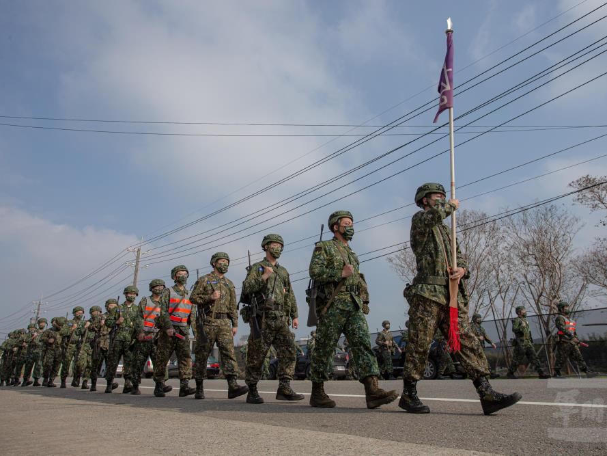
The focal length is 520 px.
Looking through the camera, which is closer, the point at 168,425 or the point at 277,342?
the point at 168,425

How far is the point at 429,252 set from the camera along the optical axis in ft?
16.6

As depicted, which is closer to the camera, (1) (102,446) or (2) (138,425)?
(1) (102,446)

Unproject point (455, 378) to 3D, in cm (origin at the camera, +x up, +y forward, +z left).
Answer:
(-439, 1504, -445)

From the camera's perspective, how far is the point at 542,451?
291 cm

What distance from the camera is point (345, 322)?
559 cm

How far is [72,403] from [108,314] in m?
4.70

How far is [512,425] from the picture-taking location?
12.5 ft

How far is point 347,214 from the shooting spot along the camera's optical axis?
6047 millimetres

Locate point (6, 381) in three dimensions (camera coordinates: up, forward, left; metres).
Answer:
(-5.53, 18.76, 10.73)

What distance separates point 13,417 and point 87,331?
9.18 metres

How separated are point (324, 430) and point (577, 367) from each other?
12.9 meters

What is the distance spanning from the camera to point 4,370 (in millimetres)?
19189

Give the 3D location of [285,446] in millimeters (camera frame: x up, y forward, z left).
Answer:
(-1373, 3245, 111)

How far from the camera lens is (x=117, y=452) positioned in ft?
10.6

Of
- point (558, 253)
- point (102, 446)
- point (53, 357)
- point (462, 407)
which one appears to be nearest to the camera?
point (102, 446)

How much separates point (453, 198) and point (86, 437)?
12.7ft

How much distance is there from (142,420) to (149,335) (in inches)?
230

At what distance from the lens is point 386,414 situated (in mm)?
4821

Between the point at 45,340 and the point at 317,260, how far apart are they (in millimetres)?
13430

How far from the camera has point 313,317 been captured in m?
5.68

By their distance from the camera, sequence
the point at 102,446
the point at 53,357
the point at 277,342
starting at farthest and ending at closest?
the point at 53,357
the point at 277,342
the point at 102,446

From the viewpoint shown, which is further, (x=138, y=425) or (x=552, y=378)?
(x=552, y=378)
